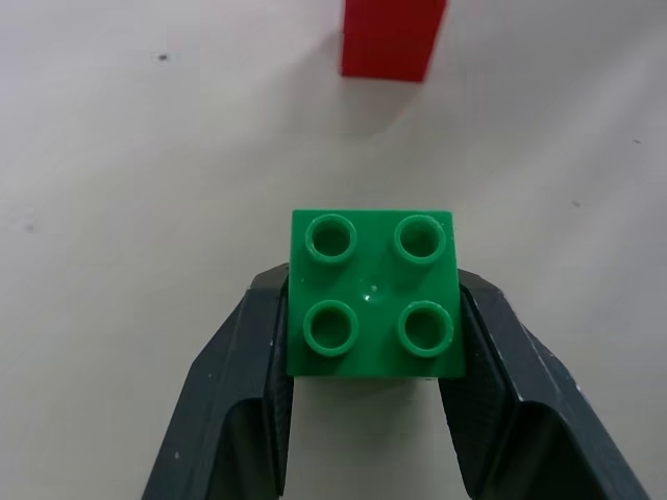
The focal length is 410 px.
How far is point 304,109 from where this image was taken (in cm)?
15.0

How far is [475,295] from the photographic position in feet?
0.26

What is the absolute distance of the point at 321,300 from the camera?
0.08 m

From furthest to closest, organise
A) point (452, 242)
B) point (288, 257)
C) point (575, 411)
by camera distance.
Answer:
1. point (288, 257)
2. point (452, 242)
3. point (575, 411)

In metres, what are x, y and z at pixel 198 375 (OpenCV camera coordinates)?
(-0.021, 0.020, 0.064)

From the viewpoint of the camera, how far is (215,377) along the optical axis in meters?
0.06

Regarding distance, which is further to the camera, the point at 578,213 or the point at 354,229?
the point at 578,213

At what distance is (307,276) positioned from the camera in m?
0.08

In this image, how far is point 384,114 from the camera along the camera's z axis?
0.15 m

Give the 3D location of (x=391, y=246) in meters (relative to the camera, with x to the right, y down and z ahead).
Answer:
(0.012, -0.001, 0.083)

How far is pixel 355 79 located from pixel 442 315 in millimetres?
112

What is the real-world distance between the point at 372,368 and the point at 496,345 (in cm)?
2.2

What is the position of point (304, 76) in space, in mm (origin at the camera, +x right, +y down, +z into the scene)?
(-11, -67, 158)

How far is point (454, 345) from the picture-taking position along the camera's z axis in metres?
0.08

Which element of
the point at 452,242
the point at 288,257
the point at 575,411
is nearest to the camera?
the point at 575,411

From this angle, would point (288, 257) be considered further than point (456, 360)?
Yes

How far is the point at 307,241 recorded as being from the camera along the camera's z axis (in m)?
0.08

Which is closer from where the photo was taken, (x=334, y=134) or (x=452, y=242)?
(x=452, y=242)

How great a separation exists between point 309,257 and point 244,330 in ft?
0.07

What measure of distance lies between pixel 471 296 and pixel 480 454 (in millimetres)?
28

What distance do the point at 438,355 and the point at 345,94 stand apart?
11.1cm

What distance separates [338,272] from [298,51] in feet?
0.39

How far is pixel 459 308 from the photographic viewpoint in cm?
7.9
